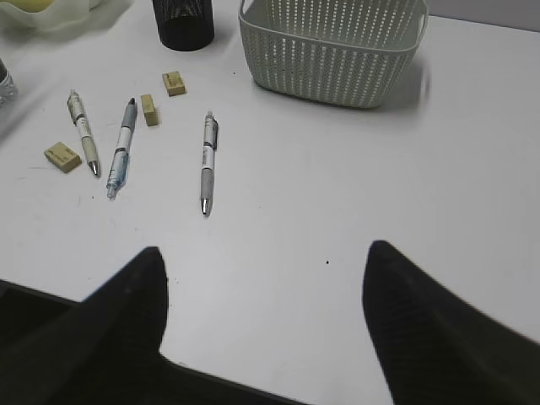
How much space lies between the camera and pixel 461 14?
0.637 meters

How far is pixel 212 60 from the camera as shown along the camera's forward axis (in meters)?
0.559

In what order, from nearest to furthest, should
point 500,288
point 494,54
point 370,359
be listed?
1. point 370,359
2. point 500,288
3. point 494,54

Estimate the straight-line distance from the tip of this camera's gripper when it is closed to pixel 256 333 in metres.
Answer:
0.229

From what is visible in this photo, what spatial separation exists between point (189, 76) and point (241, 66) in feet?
0.231

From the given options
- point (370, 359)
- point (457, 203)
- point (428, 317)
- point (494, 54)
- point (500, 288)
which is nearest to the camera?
point (428, 317)

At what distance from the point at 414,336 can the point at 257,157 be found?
0.370 metres

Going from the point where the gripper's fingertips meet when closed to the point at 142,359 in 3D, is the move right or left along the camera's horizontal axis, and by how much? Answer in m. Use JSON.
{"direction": "left", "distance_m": 0.030}

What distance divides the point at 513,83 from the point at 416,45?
196 millimetres

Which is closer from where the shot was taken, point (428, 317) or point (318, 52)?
point (428, 317)

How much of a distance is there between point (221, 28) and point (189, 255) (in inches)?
14.76

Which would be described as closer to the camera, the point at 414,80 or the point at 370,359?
the point at 370,359

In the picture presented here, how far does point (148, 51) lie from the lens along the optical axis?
22.40 inches

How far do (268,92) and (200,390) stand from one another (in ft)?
1.128

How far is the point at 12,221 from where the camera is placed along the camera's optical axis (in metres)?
0.394

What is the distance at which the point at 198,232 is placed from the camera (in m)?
0.389

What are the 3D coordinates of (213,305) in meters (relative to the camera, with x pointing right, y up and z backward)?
(-0.048, -0.099, -0.346)

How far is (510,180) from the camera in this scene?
435 millimetres

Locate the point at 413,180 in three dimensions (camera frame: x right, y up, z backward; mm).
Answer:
(148, 7, -433)

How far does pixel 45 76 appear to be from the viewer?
1.739 ft

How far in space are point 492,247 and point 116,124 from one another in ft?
1.355

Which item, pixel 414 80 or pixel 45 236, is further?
pixel 414 80

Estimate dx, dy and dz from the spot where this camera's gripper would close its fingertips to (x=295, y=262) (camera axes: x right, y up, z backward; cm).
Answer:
(2.3, -4.3, -24.9)

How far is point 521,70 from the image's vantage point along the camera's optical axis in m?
0.556

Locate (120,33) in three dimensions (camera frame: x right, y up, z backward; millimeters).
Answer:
(-216, 219, -595)

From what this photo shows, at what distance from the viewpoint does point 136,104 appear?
50.2 centimetres

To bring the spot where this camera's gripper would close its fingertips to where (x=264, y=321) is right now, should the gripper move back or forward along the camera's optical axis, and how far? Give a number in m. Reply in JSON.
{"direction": "forward", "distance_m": 0.216}
